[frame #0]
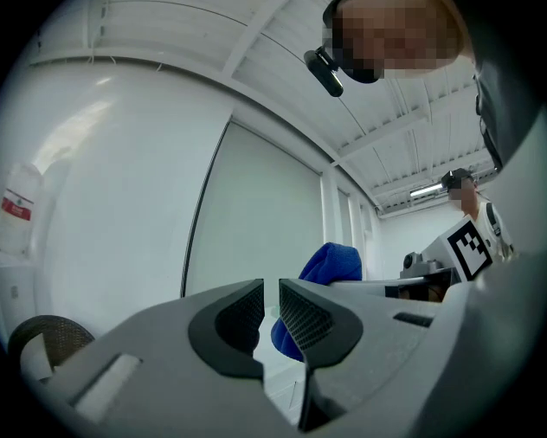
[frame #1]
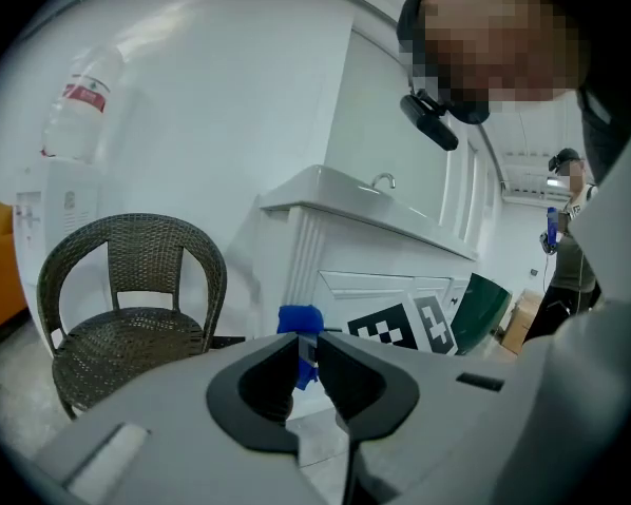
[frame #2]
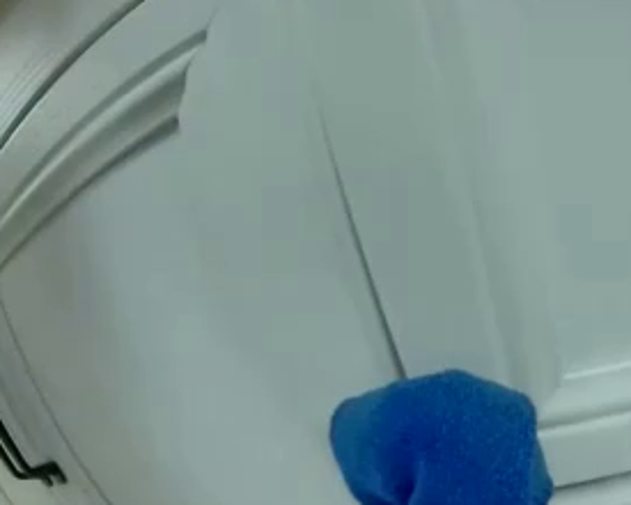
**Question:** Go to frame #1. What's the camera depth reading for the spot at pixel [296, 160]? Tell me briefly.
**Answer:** Its depth is about 68.8 cm.

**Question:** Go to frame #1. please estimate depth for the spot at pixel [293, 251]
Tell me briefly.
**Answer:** Around 24.4 cm.

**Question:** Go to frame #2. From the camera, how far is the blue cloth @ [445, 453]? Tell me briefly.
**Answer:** 7.3 cm or so.

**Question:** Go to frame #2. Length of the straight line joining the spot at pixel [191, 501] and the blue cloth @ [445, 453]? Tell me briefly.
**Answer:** Close to 18.0 cm.

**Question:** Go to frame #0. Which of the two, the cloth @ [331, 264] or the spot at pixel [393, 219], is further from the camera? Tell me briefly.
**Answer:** The spot at pixel [393, 219] is the more distant one.

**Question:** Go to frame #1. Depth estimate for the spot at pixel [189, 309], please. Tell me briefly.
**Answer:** The depth is 62.1 cm.

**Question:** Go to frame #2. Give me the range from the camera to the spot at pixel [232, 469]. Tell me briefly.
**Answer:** Approximately 16.3 cm.

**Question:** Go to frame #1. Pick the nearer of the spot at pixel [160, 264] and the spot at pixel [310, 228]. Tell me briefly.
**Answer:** The spot at pixel [310, 228] is closer.

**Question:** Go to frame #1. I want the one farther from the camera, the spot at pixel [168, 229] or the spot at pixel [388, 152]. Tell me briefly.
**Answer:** Looks like the spot at pixel [388, 152].

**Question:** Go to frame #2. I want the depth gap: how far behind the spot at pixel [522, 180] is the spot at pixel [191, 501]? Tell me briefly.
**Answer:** Just about 9.2 cm.

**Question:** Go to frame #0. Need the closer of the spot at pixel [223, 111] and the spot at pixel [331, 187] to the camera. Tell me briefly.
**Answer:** The spot at pixel [223, 111] sits closer.

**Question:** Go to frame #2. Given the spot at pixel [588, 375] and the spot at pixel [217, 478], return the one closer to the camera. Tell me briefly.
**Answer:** I'd say the spot at pixel [588, 375].

